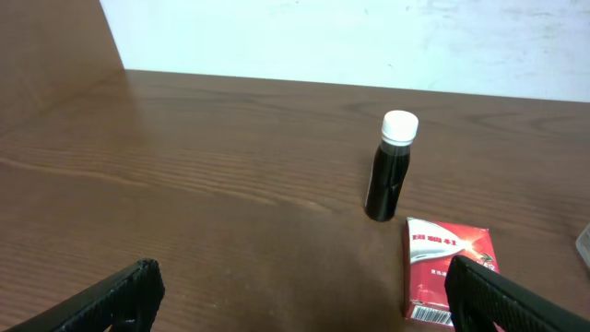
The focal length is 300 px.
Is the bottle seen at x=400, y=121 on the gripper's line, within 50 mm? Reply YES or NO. NO.
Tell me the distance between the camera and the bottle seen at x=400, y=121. 253 mm.
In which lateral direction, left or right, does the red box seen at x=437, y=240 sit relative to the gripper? Right.
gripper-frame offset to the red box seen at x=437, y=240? 121 mm right / 98 mm down / 132 mm forward.
